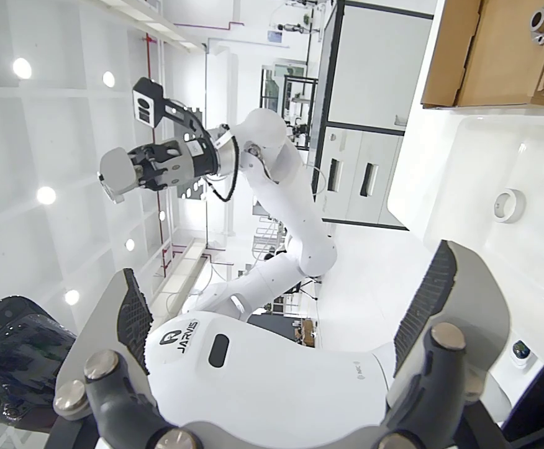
Check the photo: how much farther is pixel (x=72, y=116) than pixel (x=85, y=374)?
A) 8.70 m
B) 4.39 m
B) 4.39 m
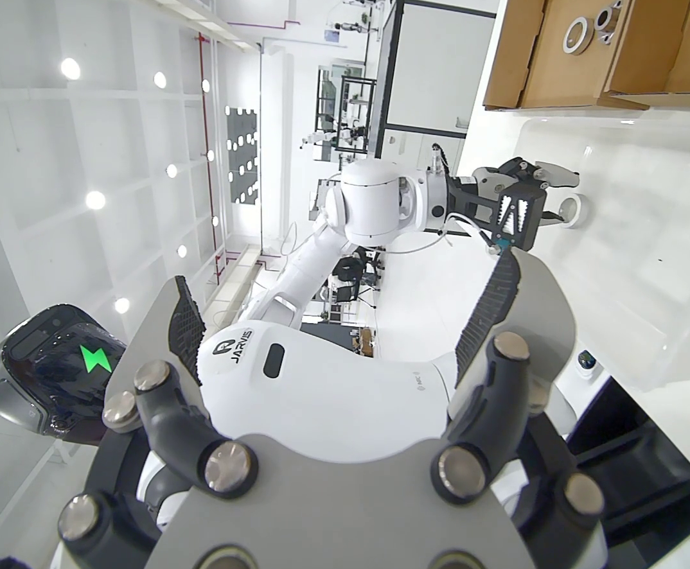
Check the photo: how much farther is pixel (x=252, y=270) than pixel (x=11, y=296)?
A) 3.87 m
B) 2.59 m
A) 3.87 m
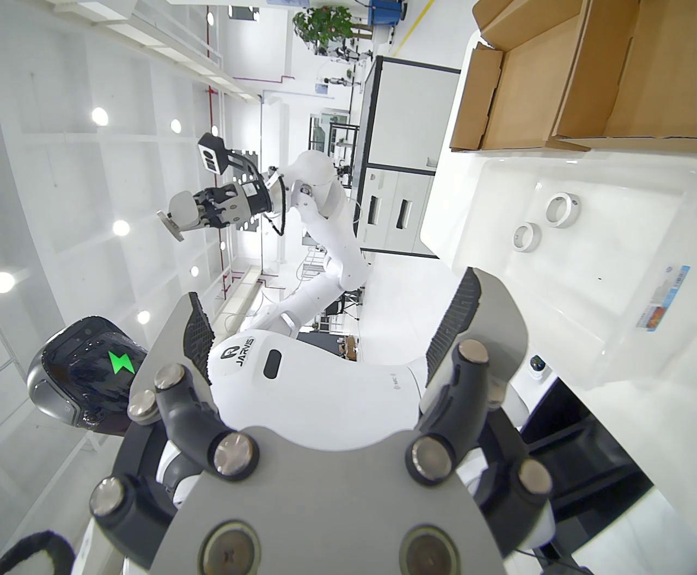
Check the photo: how much farther is pixel (x=63, y=120) than pixel (x=401, y=399)?
A) 4.39 m
B) 0.78 m
C) 1.39 m
D) 2.47 m
D) 2.47 m
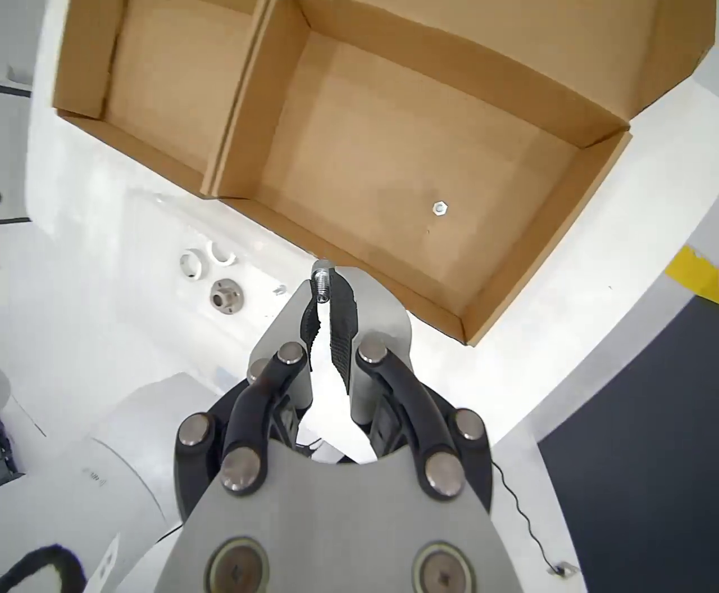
Check the photo: how much farther is pixel (x=612, y=439) than pixel (x=195, y=67)?
A) 0.10 m
B) 0.40 m
C) 0.20 m
D) 0.80 m
B) 0.40 m
